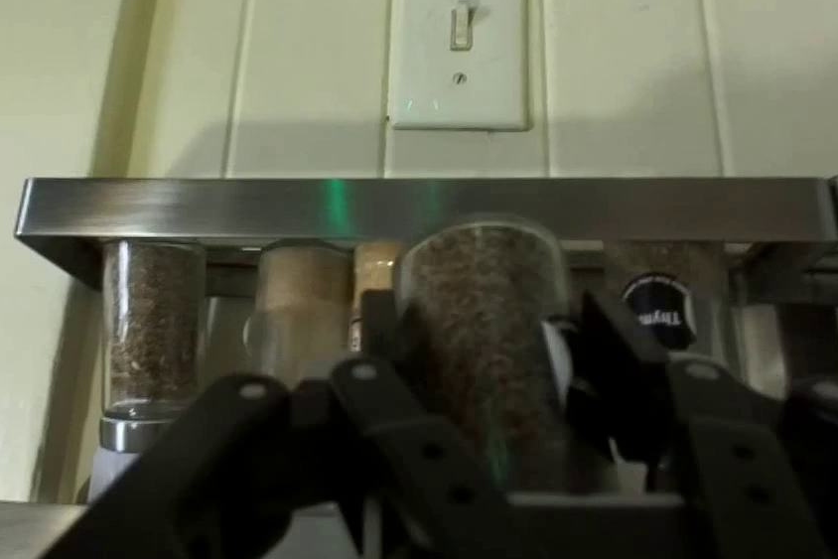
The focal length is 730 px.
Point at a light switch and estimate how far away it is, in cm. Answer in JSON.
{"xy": [460, 69], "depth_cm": 38.8}
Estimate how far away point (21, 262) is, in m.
0.356
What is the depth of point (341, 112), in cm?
39.0
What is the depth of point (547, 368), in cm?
14.8
